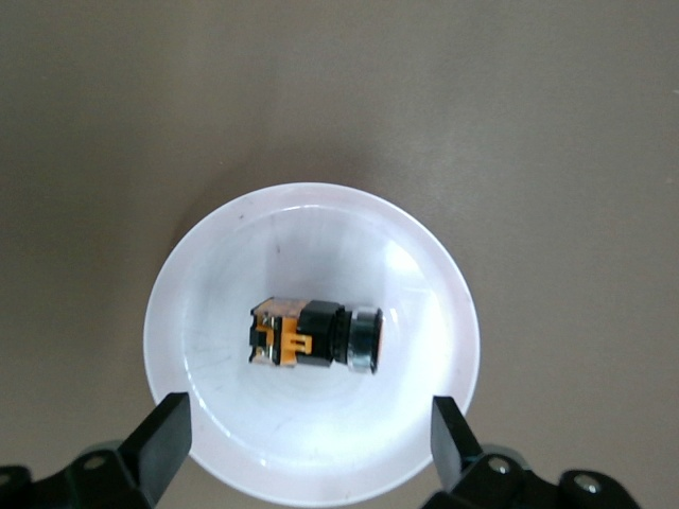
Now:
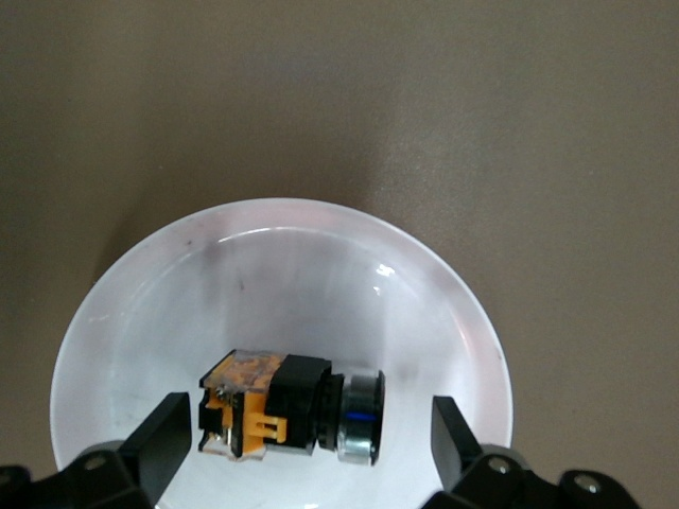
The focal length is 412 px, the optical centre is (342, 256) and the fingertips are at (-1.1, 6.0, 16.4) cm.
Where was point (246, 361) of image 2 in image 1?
[282, 303]
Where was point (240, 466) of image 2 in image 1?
[279, 373]
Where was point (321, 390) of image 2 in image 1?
[336, 320]
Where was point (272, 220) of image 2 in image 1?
[301, 199]
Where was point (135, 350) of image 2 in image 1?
[200, 297]
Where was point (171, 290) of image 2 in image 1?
[227, 252]
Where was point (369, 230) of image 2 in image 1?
[373, 207]
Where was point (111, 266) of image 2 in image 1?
[185, 235]
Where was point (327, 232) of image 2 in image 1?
[342, 209]
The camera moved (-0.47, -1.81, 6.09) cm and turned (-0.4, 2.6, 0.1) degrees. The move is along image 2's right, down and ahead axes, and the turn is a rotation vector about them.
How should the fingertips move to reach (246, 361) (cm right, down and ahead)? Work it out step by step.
Match in image 1: (282, 303)
Lens distortion: small
With the camera's turn undone = (282, 303) rotated by (0.4, -2.6, -0.1) degrees = (263, 301)
Disparity in y = 301 - 361 = -60 px
Pixels from centre = 301 - 256 = 45 px
Depth = (focal length × move down - pixels from centre × move ahead) / disparity = (412 × (-1.81) - 45 × 6.09) / (-60) = (-745.72 - 274.05) / (-60) = -1019.77 / (-60) = 17.0 cm
Right of the camera = (x - centre x) × depth / focal length = (246 - 342) × 17.0 / 412 = -4.0 cm
Down from the camera = (y - centre y) × depth / focal length = (361 - 256) × 17.0 / 412 = 4.3 cm
Offset = (right, down, depth) - fingertips = (-4.0, 4.3, 17.0) - (-1.1, 6.0, 16.4) = (-2.9, -1.7, 0.6) cm
Is that point where the fingertips would close? maybe
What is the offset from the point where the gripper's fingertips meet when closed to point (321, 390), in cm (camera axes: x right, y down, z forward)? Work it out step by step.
Match in image 1: (336, 320)
Lens distortion: small
With the camera's turn undone = (336, 320) rotated by (0.4, -2.6, -0.1) degrees = (317, 317)
Disparity in y = 317 - 390 = -73 px
Pixels from centre = 317 - 256 = 61 px
Depth = (focal length × move down - pixels from centre × move ahead) / disparity = (412 × (-1.81) - 61 × 6.09) / (-73) = (-745.72 - 371.49) / (-73) = -1117.21 / (-73) = 15.3 cm
Right of the camera = (x - centre x) × depth / focal length = (321 - 342) × 15.3 / 412 = -0.8 cm
Down from the camera = (y - centre y) × depth / focal length = (390 - 256) × 15.3 / 412 = 5.0 cm
Offset = (right, down, depth) - fingertips = (-0.8, 5.0, 15.3) - (-1.1, 6.0, 16.4) = (0.3, -1.0, -1.1) cm
Is that point where the fingertips would close? maybe
